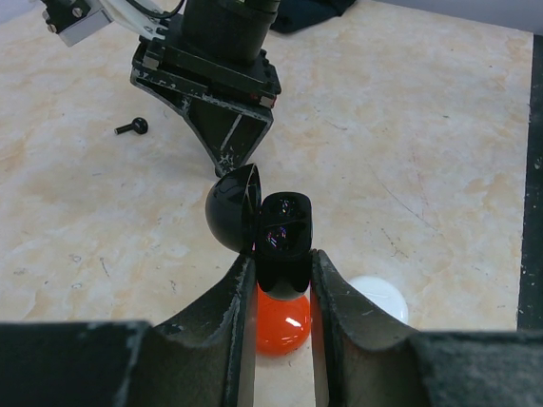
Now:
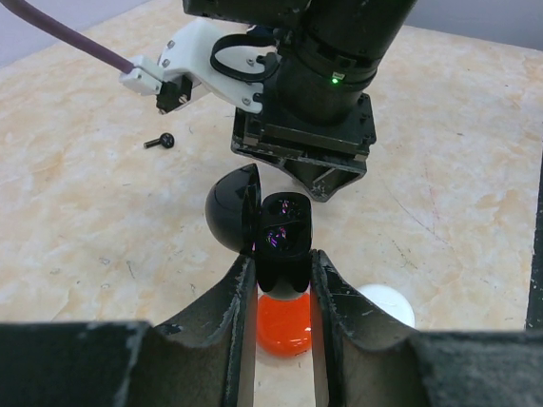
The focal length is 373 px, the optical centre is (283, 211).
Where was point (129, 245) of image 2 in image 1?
[102, 240]
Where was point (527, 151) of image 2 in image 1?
[513, 134]
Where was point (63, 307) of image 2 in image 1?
[30, 311]
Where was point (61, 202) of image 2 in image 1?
[24, 194]
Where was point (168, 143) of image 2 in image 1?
[141, 128]
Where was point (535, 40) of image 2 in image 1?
[517, 20]
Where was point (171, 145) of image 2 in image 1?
[144, 131]
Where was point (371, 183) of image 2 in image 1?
[357, 168]
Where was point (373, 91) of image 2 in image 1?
[356, 72]
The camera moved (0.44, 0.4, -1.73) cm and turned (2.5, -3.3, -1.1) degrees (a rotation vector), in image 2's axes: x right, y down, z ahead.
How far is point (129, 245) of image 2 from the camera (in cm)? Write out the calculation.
Same point in image 1: (102, 240)
Lens distortion: small
Corrected for the turn = (102, 240) rotated by (-2.5, 3.3, 1.1) degrees = (127, 252)
Parallax in y = 252 − 245 = 7 px, too small to triangulate
Estimated depth ≈ 31.3 cm
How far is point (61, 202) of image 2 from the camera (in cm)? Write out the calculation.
Same point in image 1: (24, 194)
Lens distortion: small
Corrected for the turn = (24, 194) rotated by (-2.5, 3.3, 1.1) degrees = (55, 206)
Parallax in x = 55 − 61 = -6 px, too small to triangulate
Estimated depth ≈ 34.8 cm
